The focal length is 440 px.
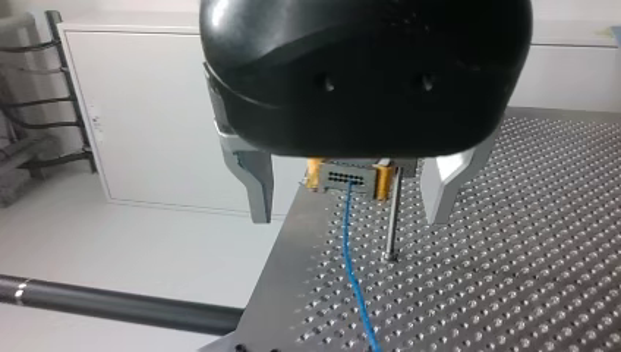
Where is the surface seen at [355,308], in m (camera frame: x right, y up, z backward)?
(0.039, -0.118, -0.428)

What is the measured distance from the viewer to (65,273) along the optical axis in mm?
1520

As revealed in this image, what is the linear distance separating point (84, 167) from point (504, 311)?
85.03 inches

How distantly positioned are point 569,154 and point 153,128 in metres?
1.386

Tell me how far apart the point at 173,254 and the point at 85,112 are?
63.4 cm

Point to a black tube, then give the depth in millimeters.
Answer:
[110, 308], 473 millimeters

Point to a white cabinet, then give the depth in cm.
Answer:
(160, 125), 164.5 cm

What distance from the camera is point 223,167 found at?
1.693 m

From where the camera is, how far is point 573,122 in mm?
832

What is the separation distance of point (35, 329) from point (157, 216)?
60.1 centimetres

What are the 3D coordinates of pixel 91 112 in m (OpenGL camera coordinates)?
(-0.832, 0.275, -1.672)

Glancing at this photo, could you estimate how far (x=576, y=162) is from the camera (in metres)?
0.694

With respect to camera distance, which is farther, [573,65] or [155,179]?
[155,179]

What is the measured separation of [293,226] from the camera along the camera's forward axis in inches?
21.52

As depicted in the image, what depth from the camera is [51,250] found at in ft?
5.348

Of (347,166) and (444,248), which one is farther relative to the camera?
(444,248)

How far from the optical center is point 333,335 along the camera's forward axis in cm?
39.9

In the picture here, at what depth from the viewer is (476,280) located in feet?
1.514

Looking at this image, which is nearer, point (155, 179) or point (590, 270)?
point (590, 270)
